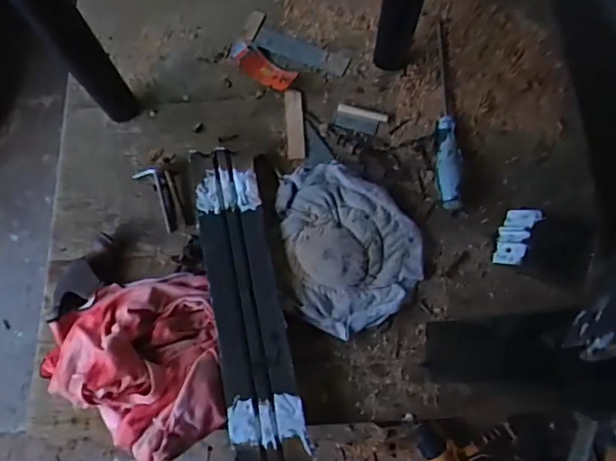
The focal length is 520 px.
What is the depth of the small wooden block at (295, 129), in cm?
60.9
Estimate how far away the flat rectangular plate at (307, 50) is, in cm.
64.9
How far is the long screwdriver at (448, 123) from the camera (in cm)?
60.1
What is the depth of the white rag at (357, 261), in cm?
55.5
